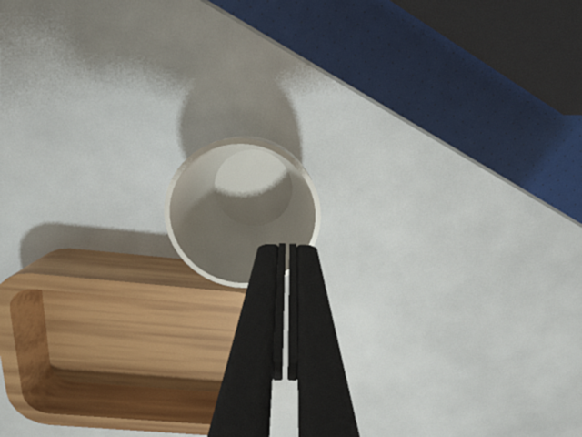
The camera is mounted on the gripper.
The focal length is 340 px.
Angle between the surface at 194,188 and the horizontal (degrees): 81°
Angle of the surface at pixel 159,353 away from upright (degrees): 90°
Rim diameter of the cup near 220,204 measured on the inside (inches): 2.2 inches
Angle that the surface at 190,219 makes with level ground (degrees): 85°
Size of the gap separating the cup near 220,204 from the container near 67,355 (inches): 0.7 inches
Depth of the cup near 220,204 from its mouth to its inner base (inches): 2.0 inches
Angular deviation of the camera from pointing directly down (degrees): 18°
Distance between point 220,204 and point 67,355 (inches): 5.2 inches
